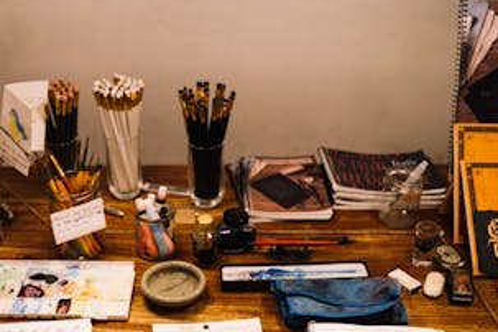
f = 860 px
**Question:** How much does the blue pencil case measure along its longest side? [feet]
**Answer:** 0.6

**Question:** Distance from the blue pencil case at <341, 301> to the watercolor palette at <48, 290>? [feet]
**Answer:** 1.4

